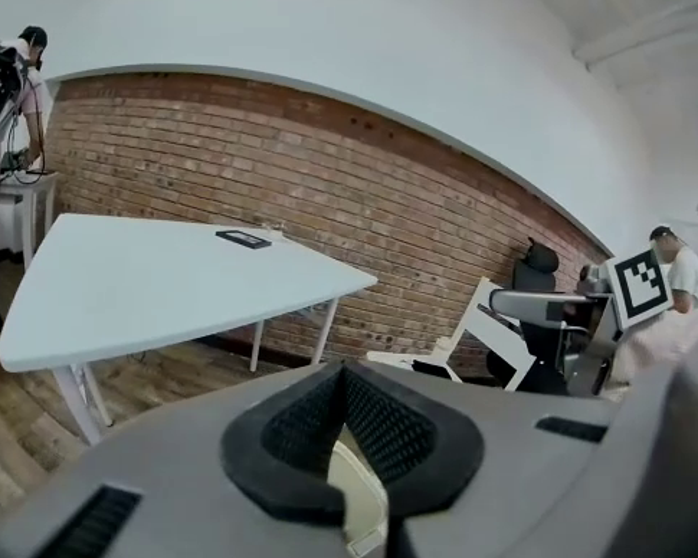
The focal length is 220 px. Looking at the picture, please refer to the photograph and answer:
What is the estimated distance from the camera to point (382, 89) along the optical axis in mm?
713

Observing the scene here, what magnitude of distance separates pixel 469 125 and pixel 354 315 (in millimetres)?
1135

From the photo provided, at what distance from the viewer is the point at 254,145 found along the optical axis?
2.758 feet

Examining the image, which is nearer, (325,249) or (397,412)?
(397,412)

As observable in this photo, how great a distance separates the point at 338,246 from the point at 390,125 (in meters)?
0.659

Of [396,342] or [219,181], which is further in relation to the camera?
[396,342]

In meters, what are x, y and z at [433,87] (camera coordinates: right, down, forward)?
(0.405, -0.859, 0.726)

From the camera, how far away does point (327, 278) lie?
0.582 meters

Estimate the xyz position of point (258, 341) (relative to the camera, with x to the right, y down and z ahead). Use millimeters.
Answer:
(-452, 325, 1039)

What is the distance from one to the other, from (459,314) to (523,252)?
1.971 feet

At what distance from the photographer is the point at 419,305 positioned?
1217mm

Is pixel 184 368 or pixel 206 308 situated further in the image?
pixel 184 368

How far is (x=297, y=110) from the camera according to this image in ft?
2.663

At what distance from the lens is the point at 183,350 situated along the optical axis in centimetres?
100.7

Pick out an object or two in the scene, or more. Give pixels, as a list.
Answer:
- bin [361, 498]

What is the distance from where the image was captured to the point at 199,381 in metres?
0.884

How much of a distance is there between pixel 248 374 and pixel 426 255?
3.756ft

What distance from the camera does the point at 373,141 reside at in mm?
907
